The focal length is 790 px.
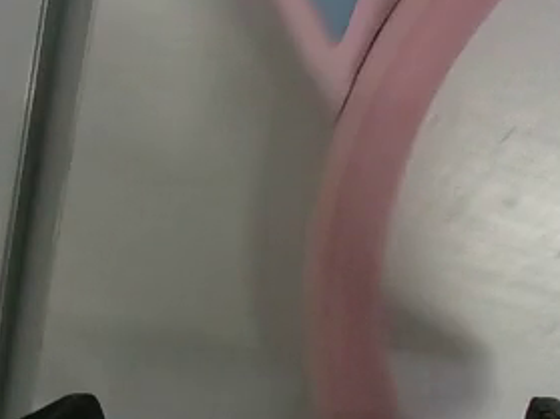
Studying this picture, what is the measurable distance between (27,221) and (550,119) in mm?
100

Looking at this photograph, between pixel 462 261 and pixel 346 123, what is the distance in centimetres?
3.5

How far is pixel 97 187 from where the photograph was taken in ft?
0.492

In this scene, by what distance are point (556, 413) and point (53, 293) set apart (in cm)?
9.6

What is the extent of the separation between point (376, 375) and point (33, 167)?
0.076 meters

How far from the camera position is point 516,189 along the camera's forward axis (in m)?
0.148

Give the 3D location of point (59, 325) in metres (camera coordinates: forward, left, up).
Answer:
(0.155, 0.043, -0.023)

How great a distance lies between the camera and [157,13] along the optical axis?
5.68 inches

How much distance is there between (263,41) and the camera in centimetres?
14.5

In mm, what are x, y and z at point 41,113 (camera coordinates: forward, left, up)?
(150, 43, 17)

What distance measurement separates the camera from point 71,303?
0.505ft

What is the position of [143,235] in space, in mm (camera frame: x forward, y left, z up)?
(151, 25, -5)

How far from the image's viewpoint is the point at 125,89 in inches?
5.79

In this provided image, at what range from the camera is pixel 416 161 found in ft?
0.484

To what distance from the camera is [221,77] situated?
0.478ft

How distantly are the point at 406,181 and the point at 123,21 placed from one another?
0.058 meters

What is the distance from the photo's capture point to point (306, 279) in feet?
0.490

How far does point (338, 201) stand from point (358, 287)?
1.7cm
